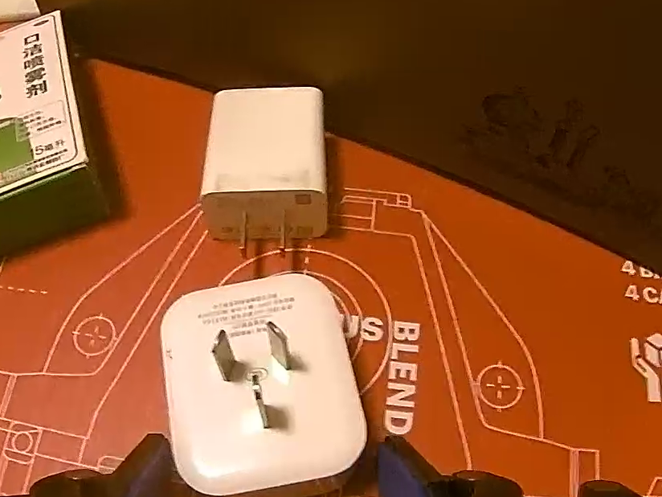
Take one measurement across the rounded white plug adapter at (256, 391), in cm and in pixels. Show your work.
Actual size ~ 4.3 cm
Edges: (168, 409), (353, 373)
Apparent size = sqrt((353 - 168)**2 + (409 - 373)**2) = 188 px
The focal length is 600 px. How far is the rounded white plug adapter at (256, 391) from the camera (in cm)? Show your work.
Depth = focal length * actual size / apparent size = 600 * 4.3 / 188 = 13.7 cm
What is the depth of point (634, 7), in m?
0.12
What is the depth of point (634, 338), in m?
0.18
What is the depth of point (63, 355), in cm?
19.1
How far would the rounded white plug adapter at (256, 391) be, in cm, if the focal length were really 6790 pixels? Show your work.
Depth = focal length * actual size / apparent size = 6790 * 4.3 / 188 = 155.3 cm
